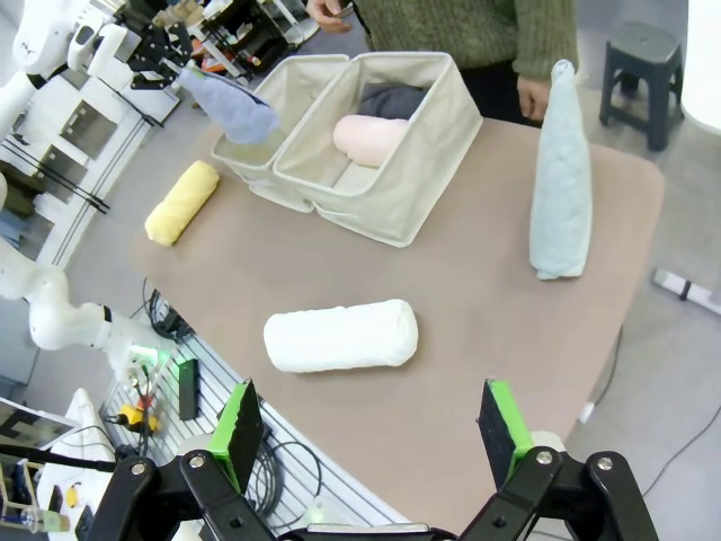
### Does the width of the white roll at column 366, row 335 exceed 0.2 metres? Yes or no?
no

